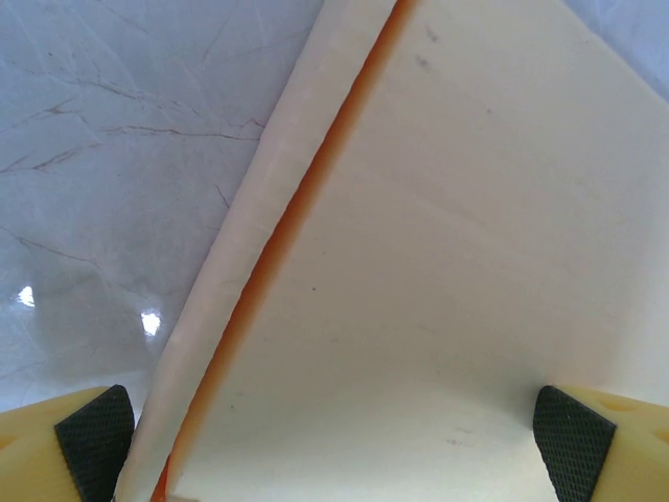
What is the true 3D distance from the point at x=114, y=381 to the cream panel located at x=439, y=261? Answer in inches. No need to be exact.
4 in
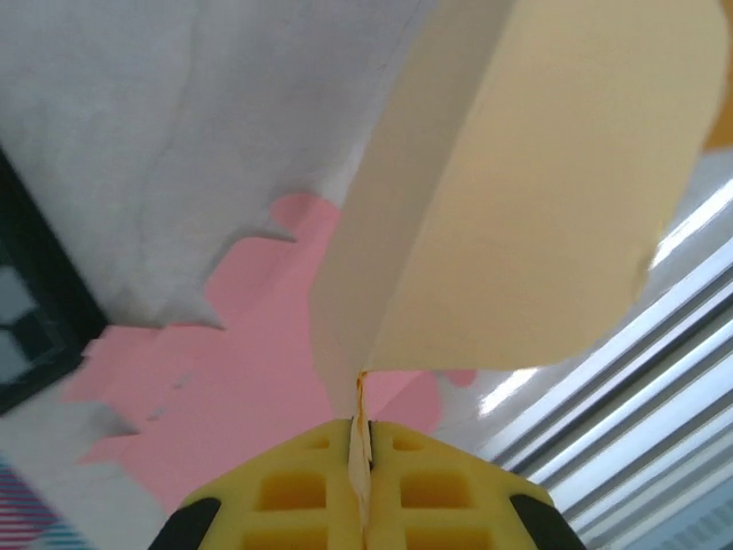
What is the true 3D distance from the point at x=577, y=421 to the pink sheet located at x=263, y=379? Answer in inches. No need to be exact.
10 in
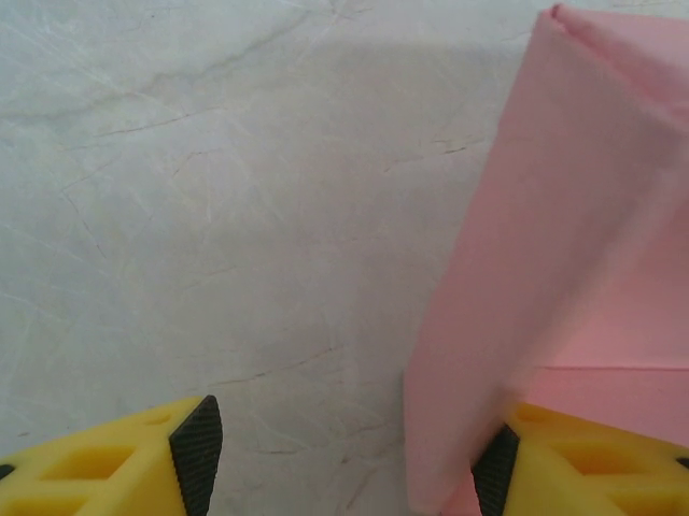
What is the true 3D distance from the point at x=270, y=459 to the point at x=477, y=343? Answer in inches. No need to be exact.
3 in
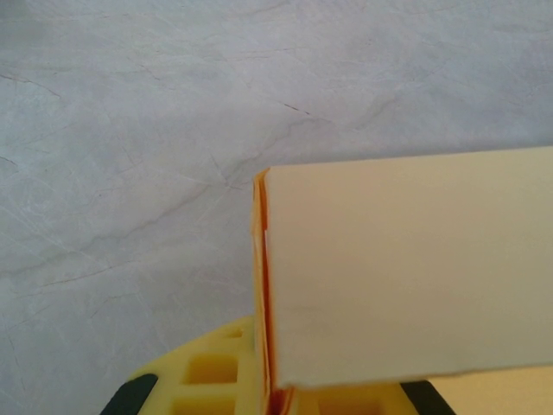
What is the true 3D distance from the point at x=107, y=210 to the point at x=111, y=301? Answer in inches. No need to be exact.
2 in
